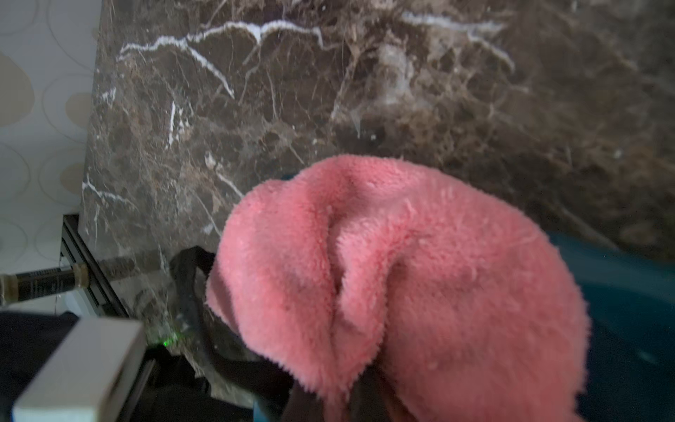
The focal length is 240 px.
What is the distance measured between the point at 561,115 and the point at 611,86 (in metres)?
0.016

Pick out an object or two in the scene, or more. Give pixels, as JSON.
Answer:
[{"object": "cloth", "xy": [401, 273]}]

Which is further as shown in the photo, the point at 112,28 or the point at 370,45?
the point at 112,28

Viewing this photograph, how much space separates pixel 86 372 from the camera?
80 mm

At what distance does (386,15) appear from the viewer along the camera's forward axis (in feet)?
0.416

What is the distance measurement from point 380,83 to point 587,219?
0.107 meters

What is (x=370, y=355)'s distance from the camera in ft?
0.242

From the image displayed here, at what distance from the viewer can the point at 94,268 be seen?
0.356m

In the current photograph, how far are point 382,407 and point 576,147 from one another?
113 mm

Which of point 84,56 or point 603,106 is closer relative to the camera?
point 603,106

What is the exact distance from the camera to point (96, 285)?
352 millimetres

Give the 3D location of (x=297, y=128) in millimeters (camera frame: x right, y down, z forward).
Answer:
(-26, -51, 159)

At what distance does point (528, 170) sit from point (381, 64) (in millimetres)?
86

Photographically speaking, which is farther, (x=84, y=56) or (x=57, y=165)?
(x=57, y=165)

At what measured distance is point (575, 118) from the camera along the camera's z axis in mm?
92

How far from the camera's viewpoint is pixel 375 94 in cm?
13.1

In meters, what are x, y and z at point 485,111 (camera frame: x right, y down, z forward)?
(0.067, -0.041, 0.107)

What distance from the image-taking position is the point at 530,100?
0.099 meters
